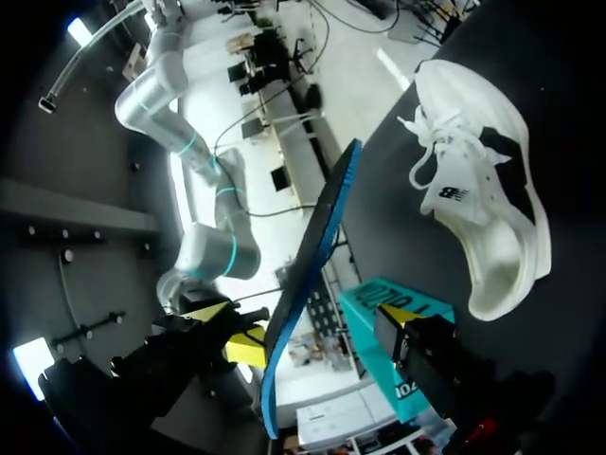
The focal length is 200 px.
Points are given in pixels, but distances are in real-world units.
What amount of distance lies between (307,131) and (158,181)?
2.775 metres

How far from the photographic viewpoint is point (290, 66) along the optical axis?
2.721m

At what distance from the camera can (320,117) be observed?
2.656 metres

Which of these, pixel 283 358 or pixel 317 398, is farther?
pixel 283 358

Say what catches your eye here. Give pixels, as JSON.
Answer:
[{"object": "insole", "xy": [312, 257]}]

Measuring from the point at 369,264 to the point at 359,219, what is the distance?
0.181 metres

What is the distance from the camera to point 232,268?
39.1 cm

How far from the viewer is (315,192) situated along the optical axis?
3.215 meters

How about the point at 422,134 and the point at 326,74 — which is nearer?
the point at 422,134

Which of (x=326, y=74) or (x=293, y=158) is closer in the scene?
(x=326, y=74)

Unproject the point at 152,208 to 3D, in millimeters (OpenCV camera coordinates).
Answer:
(-2580, -420, 2704)

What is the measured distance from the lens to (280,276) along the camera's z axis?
9.401 feet

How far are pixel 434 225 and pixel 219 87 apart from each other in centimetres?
461.2

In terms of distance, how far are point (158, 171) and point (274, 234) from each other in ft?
7.850

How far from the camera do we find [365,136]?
5.747 ft

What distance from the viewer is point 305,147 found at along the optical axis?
126.61 inches

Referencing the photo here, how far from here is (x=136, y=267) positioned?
6.868 feet

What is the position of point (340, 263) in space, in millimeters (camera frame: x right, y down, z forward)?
(599, 494, 3193)
